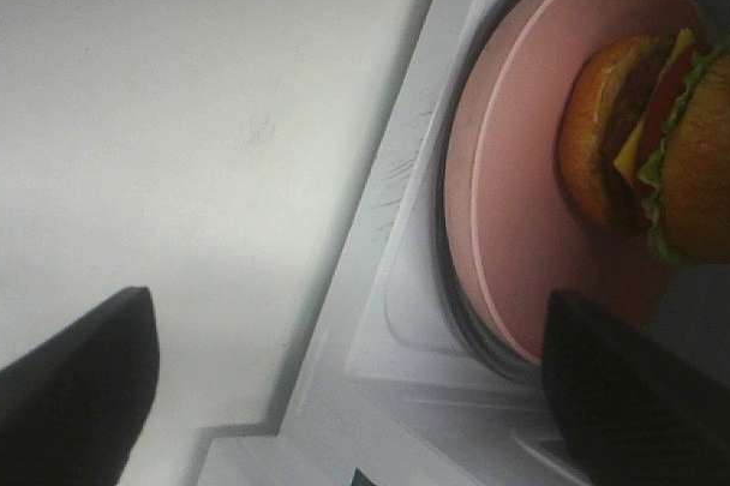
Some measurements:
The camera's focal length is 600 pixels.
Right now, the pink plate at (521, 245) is 8in from the gripper tips.
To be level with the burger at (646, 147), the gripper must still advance 6in.
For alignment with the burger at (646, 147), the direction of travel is right.
